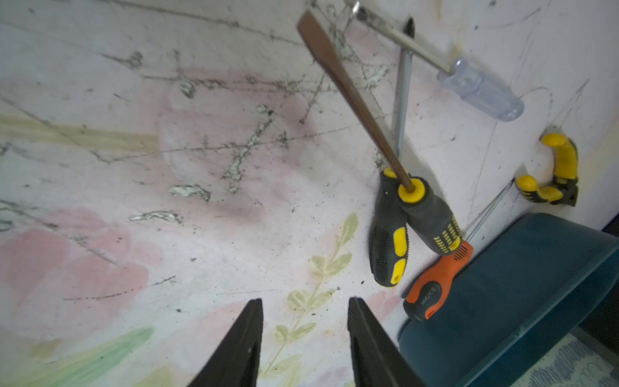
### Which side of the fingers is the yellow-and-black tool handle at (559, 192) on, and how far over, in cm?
right by 25.8 cm

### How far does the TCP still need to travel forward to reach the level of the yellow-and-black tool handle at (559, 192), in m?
0.132 m

